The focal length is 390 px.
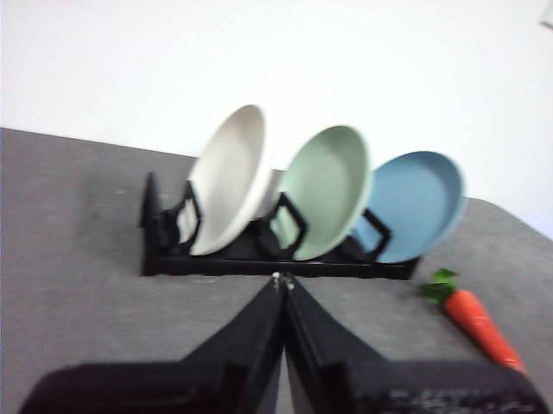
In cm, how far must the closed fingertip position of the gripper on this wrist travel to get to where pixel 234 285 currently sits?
35.8

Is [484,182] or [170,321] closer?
[170,321]

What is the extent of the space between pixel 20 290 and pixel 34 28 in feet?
1.485

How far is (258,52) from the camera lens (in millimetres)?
750

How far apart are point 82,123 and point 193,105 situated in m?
0.199

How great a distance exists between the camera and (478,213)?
1.054m

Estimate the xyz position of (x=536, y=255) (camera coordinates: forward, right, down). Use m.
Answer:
(0.879, 0.564, 0.108)

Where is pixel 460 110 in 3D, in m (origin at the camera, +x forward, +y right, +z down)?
(0.988, 0.444, -0.243)

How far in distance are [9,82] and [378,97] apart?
712mm

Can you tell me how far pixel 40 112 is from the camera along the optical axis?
2.223 ft

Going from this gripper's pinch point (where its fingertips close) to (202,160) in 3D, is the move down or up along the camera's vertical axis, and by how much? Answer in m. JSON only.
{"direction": "up", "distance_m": 0.093}

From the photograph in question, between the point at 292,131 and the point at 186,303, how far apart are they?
0.535 m

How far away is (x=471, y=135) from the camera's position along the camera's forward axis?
1046 mm

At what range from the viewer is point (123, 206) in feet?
1.868

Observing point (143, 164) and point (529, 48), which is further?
point (529, 48)

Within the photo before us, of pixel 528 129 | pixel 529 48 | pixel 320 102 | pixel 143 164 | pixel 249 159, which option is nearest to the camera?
pixel 249 159

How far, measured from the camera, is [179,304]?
425 mm

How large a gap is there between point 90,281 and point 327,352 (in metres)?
0.400

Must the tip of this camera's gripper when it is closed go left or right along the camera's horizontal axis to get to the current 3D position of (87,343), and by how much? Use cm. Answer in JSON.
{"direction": "left", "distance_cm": 17.3}

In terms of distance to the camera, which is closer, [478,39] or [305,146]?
[305,146]

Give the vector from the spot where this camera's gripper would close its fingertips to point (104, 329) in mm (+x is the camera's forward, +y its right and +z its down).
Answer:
(236, -167, 87)

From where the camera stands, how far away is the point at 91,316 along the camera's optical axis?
37.6 centimetres

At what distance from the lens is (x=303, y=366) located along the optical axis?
8.8 centimetres

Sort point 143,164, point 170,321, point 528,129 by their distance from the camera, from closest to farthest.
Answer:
point 170,321, point 143,164, point 528,129

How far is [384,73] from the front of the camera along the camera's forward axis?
2.841 feet

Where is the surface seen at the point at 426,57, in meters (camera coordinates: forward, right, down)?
(0.873, 0.317, -0.333)

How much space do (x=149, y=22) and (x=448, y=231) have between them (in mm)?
580
